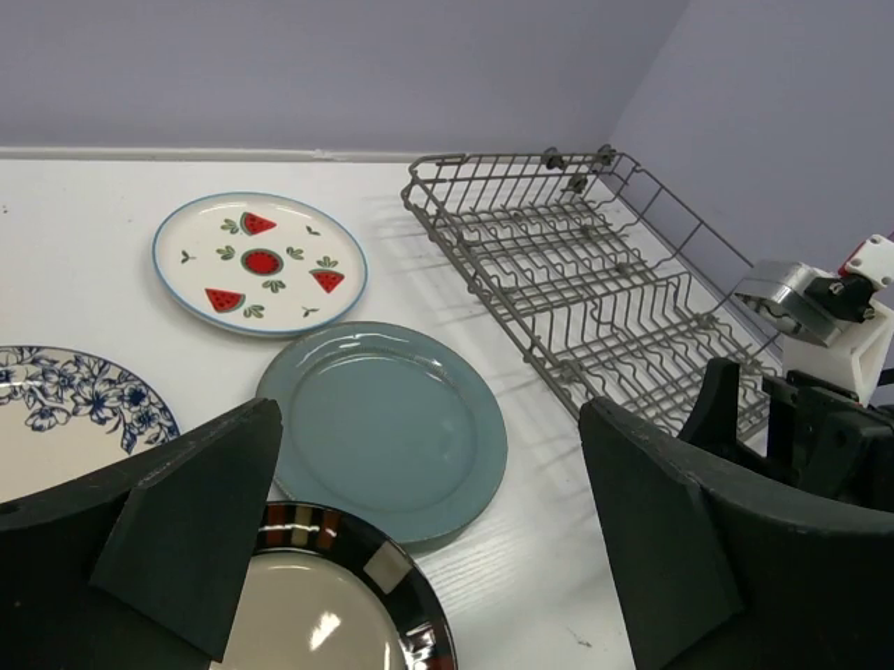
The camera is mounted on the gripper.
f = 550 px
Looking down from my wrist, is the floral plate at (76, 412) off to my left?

Yes.

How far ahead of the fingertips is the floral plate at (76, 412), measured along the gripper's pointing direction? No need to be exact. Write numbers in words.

Thirteen centimetres.

